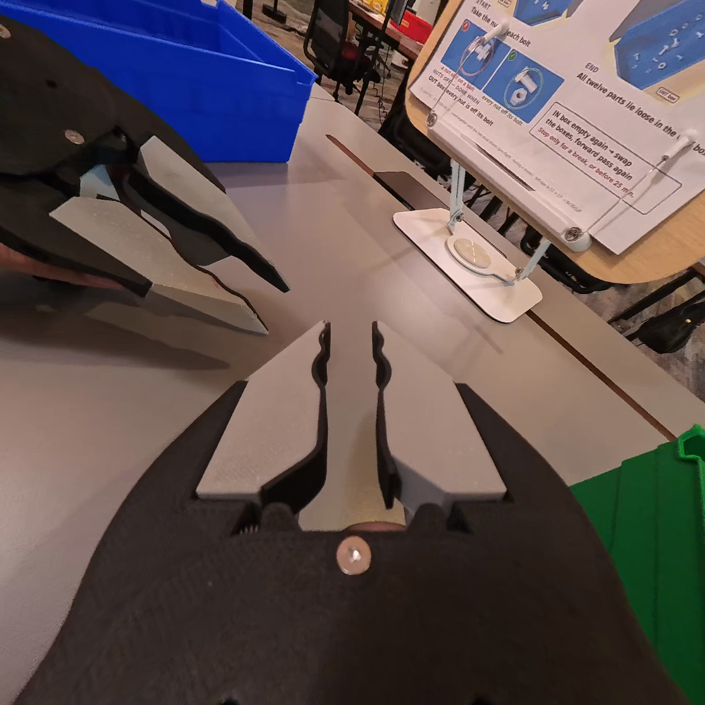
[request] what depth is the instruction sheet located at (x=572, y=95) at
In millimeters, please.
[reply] 258 millimeters.
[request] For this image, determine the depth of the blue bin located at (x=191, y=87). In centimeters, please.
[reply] 27 centimeters.
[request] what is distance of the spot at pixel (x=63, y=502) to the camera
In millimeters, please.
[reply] 141 millimeters.
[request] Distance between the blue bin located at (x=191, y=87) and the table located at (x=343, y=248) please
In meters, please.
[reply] 0.20 meters.
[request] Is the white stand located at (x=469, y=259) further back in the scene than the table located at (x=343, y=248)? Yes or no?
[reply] Yes.
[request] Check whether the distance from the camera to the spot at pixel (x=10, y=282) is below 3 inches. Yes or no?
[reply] No.
